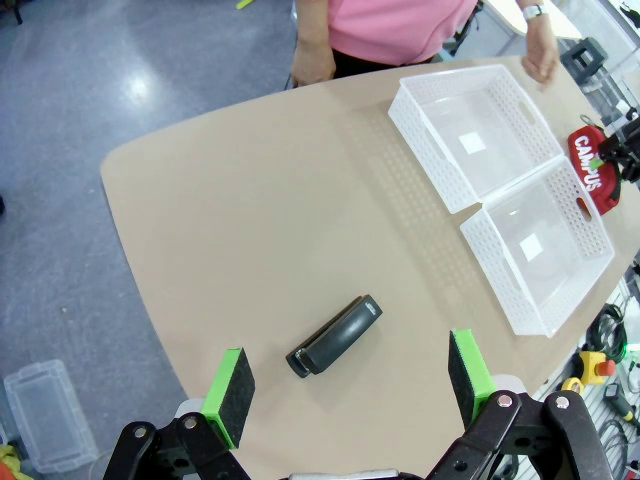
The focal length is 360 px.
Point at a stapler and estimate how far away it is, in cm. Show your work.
Pixel: (336, 335)
Endpoints: (295, 371), (377, 304)
Apparent size = √((377 − 295)² + (371 − 304)²) = 106 px
Actual size ≈ 12.1 cm
Distance from the camera = focal length × actual size / apparent size = 360 × 12.1 / 106 = 41.1 cm
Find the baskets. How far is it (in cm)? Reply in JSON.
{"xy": [489, 271], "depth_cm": 49.9}
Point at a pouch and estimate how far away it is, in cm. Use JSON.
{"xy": [590, 170], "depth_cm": 63.1}
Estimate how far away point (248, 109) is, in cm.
49.0
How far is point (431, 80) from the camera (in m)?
0.523
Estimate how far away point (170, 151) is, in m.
0.441
